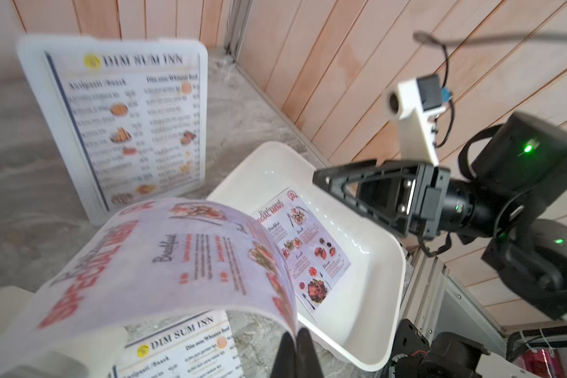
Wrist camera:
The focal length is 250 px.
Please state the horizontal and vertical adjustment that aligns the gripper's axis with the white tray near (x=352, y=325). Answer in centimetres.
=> 10.1 cm right, 30.0 cm down
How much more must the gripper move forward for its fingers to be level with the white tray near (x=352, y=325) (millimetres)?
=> 237 mm
